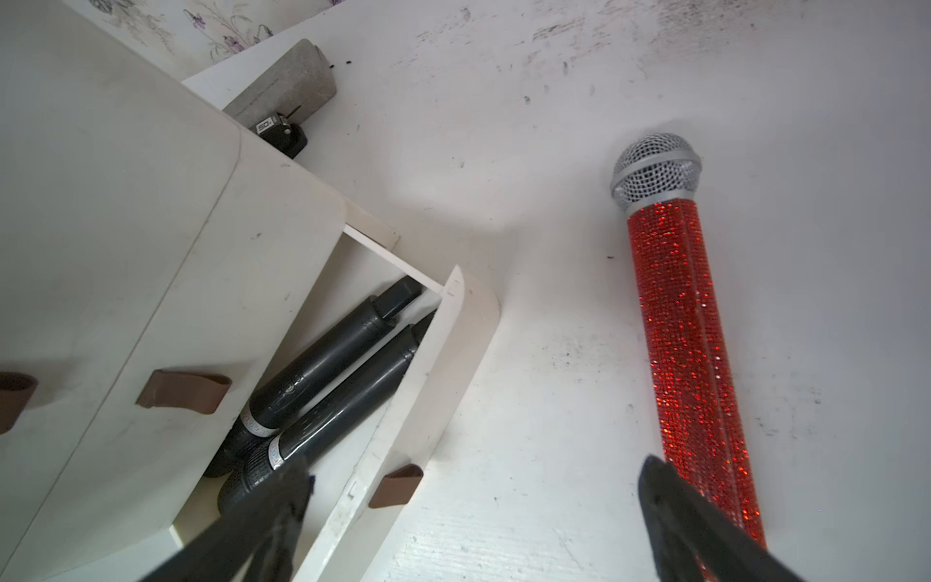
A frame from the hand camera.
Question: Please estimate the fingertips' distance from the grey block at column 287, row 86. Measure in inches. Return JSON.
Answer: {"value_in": 16.8}

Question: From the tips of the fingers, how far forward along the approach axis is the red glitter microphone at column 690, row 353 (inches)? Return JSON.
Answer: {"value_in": 3.3}

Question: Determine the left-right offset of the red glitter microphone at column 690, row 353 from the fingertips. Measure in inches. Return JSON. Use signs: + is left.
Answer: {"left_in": -4.7}

